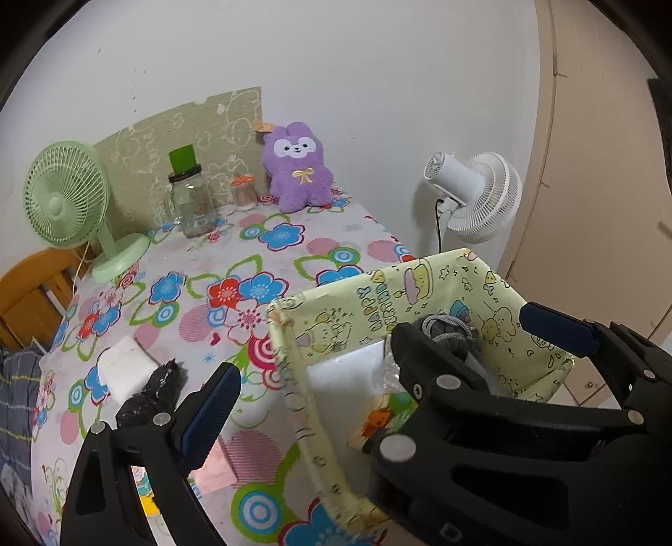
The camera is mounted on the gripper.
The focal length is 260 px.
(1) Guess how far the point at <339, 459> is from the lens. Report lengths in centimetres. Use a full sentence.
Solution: Measured from the camera, the point at <339, 459> is 18.0 cm away.
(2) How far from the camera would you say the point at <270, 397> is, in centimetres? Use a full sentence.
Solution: The point at <270, 397> has a depth from the camera of 23.3 cm.
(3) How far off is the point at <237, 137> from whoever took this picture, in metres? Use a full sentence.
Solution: The distance from the camera to the point at <237, 137> is 0.497 m.
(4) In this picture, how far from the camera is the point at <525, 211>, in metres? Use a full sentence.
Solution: The distance between the lens and the point at <525, 211> is 0.906 m.
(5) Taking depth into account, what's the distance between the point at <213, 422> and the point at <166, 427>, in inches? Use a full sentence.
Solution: The actual distance between the point at <213, 422> and the point at <166, 427> is close to 0.8 in.
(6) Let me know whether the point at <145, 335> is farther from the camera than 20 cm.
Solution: yes
